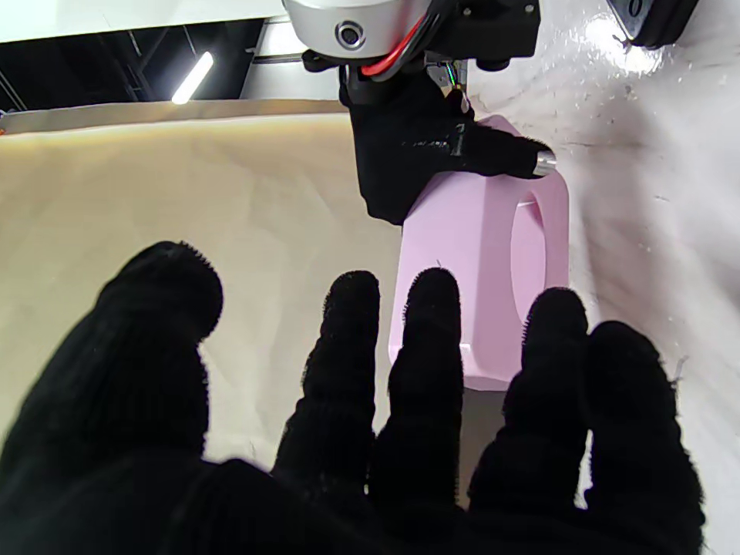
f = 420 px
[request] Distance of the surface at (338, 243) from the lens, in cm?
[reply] Around 74.6 centimeters
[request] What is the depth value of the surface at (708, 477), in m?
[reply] Around 0.225 meters
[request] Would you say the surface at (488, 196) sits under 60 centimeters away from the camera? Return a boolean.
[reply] True
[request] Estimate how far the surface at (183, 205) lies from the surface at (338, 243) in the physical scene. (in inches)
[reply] Around 12.9 inches
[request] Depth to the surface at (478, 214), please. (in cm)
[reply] Around 23.3 centimeters
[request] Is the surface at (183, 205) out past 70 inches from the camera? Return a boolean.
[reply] False
